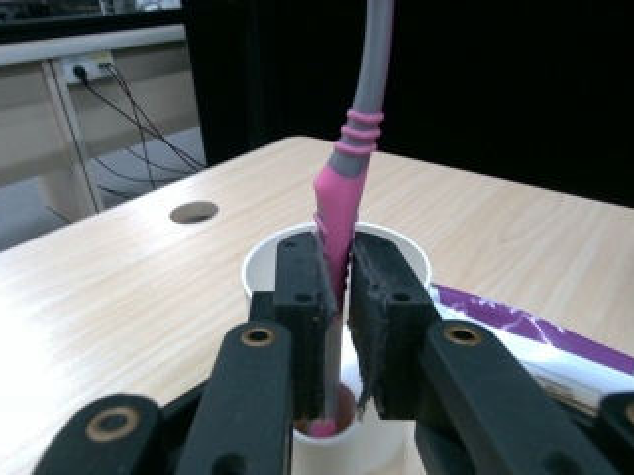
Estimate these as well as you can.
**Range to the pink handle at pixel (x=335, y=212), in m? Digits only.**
0.100

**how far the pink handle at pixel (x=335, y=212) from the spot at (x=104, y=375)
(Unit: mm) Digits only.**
223

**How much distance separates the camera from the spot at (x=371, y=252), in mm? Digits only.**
97

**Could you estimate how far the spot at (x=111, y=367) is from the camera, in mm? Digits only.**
260

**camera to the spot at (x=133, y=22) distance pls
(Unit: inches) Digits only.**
44.0

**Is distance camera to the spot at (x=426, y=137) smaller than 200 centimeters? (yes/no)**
Yes.

